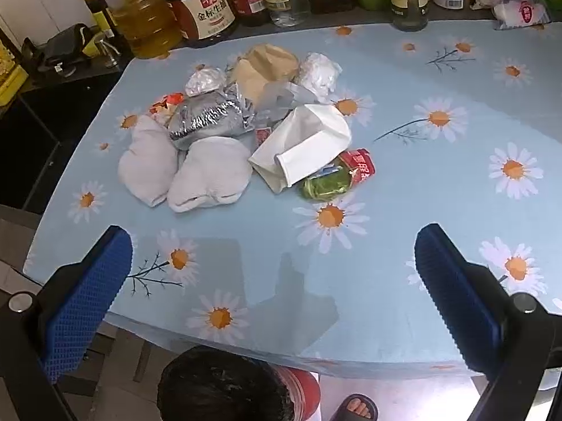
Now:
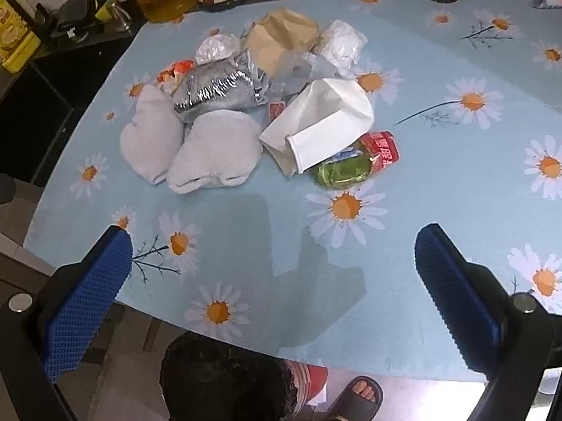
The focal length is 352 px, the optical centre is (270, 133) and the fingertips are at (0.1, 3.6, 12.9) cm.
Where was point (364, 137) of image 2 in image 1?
[343, 154]
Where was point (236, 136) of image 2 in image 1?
[228, 158]
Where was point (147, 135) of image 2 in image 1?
[145, 161]
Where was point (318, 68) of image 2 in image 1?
[299, 96]
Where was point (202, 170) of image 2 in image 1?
[199, 190]
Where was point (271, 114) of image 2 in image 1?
[258, 139]
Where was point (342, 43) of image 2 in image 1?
[320, 73]
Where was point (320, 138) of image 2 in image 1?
[305, 155]
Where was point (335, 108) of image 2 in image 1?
[316, 129]
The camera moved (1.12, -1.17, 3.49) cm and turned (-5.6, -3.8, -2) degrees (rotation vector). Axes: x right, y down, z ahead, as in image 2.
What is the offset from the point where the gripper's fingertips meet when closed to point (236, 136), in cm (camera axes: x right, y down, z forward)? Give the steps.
Same point in image 1: (228, 158)
Lens distortion: small
Without the rotation = (228, 158) rotated by (5.6, 3.8, 2) degrees = (251, 122)
Shift in x = 251 - 236 = 15 px
Pixels from centre = 251 - 270 = -19 px
Depth = (focal length · move right - pixels from centre · move ahead) / shift = (352 · 1.12 - (-19) · 3.49) / 15 = (394.24 - (-66.31)) / 15 = 460.55 / 15 = 30.7 cm
Right of the camera = (x - centre x) · depth / focal length = (236 - 270) · 30.7 / 352 = -3.0 cm
Down from the camera = (y - centre y) · depth / focal length = (136 - 133) · 30.7 / 352 = 0.3 cm
From the fingertips = (right, down, depth) - fingertips = (-3.0, 0.3, 30.7) - (0.1, 3.6, 12.9) = (-3.1, -3.3, 17.8) cm
Between the fingers? no
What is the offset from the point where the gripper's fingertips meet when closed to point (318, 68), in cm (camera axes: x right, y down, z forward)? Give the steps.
Same point in image 1: (299, 96)
Lens distortion: small
Without the rotation = (299, 96) rotated by (5.6, 3.8, 2) degrees = (325, 62)
Shift in x = 325 - 318 = 7 px, too small to triangulate
Depth by eye ≈ 31.9 cm
Right of the camera ≈ 4.4 cm
Down from the camera ≈ -6.1 cm
From the fingertips = (right, down, depth) - fingertips = (4.4, -6.1, 31.9) - (0.1, 3.6, 12.9) = (4.3, -9.7, 19.0) cm
Between the fingers? no
